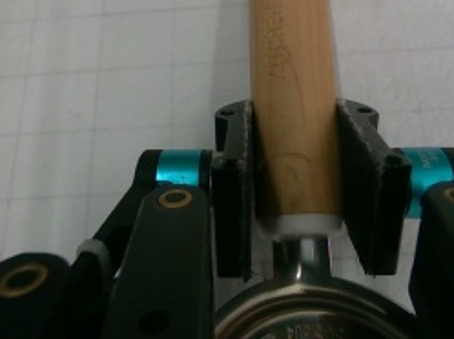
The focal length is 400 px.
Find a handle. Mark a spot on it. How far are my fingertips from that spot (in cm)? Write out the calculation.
Where the fingertips would meet: pixel (283, 149), depth ≈ 11.2 cm
Handle: pixel (292, 73), depth ≈ 8.8 cm
Ahead = object depth - fingertip depth = 8.8 - 11.2 = -2.4 cm
Right of the fingertips ≈ 0.0 cm
Down from the fingertips ≈ -1.9 cm
Straight-line distance = √(ahead² + right² + down²) = √((-2.4)² + 0.0² + (-1.9)²) = 3.1 cm
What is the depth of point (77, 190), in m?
0.113
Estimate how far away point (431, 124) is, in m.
0.113
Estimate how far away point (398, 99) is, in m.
0.116
